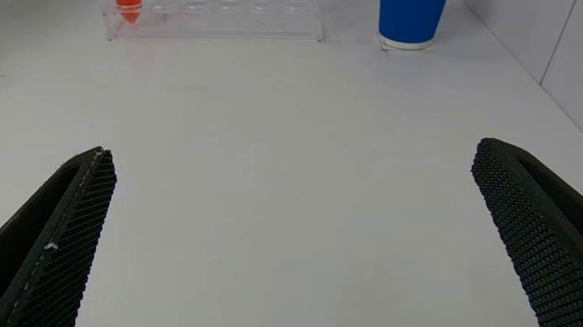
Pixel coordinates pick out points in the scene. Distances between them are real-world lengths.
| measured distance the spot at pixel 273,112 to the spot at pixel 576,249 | 33cm |
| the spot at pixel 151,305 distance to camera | 25cm |
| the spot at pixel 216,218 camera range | 30cm |
